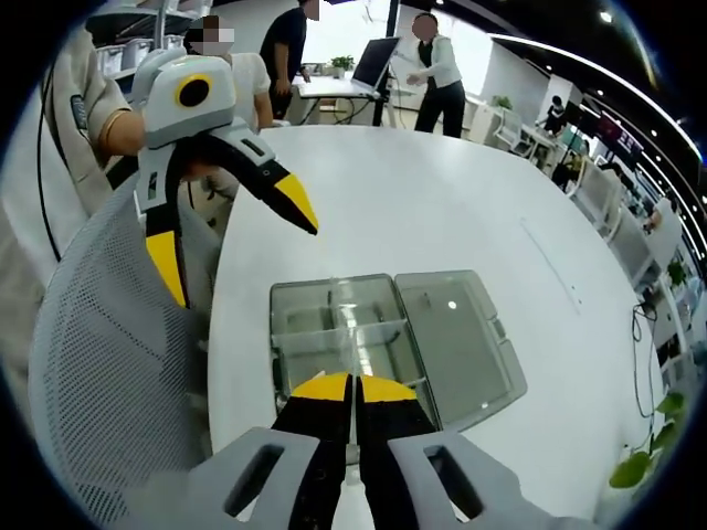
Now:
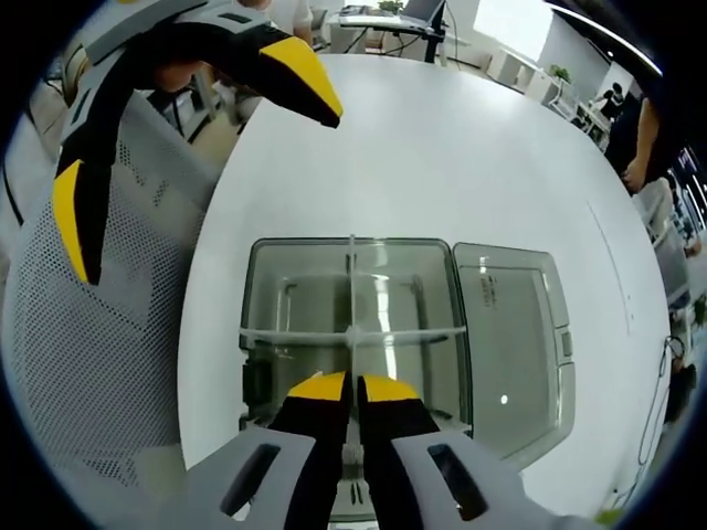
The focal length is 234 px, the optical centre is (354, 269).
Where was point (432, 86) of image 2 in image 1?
[380, 149]
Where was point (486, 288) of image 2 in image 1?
[423, 301]
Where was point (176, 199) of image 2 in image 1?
[189, 259]
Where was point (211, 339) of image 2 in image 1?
[234, 361]
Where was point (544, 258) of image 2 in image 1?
[467, 274]
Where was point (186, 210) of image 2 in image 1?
[197, 268]
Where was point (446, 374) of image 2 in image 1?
[405, 359]
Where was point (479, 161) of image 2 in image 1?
[418, 212]
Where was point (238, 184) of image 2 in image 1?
[238, 249]
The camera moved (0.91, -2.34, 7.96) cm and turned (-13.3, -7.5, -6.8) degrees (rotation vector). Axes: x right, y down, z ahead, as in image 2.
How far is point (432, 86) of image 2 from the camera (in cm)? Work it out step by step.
In image 1: (380, 149)
Lens distortion: too large to triangulate
Estimated depth ≈ 34.1 cm
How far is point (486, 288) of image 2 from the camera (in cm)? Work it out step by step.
In image 1: (423, 301)
Lens distortion: too large to triangulate
Estimated depth ≈ 14.1 cm
